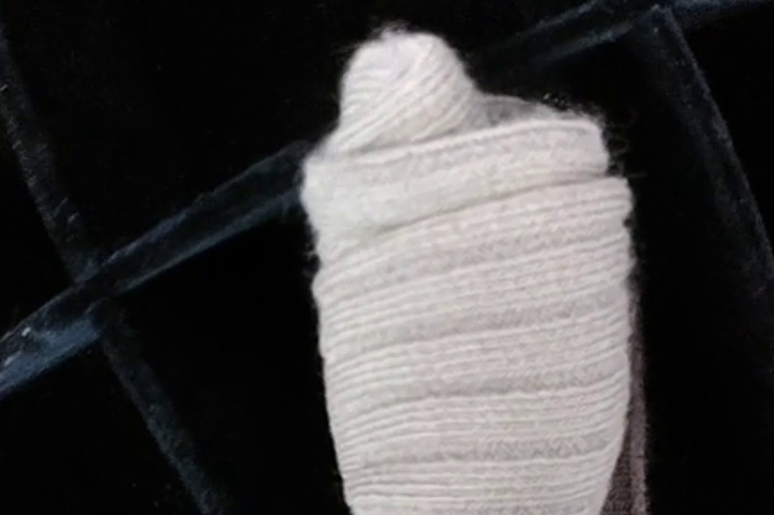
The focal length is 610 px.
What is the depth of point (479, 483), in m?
0.06
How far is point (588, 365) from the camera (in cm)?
6.5
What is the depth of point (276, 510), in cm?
8.3
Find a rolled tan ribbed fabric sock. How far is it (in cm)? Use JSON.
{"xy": [472, 401], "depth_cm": 6.3}
